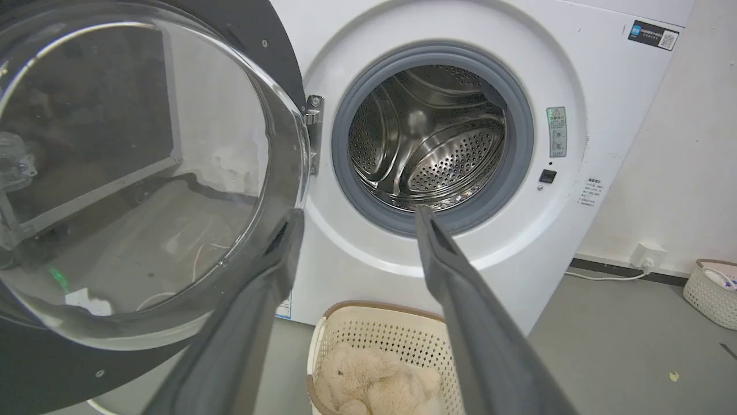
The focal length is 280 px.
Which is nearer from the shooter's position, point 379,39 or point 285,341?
point 379,39

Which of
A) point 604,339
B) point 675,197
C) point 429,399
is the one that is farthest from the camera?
point 675,197

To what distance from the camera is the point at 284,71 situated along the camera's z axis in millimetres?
365

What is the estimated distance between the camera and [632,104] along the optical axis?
394 mm

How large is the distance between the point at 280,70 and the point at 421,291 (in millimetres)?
476

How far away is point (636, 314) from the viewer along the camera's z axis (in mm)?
899

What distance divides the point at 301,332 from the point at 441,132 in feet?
2.16

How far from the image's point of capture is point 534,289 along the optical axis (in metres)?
0.54

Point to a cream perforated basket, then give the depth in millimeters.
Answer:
[368, 323], 607 millimeters

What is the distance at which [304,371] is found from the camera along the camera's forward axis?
0.60 m

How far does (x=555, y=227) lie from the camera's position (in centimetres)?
48.7

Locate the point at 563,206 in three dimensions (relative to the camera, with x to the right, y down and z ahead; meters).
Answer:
(0.335, 0.010, 0.469)

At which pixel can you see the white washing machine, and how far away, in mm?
[576, 75], 393 mm

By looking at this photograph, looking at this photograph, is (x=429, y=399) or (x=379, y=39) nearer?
(x=379, y=39)

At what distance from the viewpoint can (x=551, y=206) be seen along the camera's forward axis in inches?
19.14

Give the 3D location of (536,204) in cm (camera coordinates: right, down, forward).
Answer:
(30.2, 0.8, 49.4)

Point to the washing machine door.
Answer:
(132, 172)

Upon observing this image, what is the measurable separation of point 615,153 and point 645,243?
0.94m

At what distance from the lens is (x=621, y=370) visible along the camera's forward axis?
0.70 metres

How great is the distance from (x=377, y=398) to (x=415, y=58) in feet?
1.84
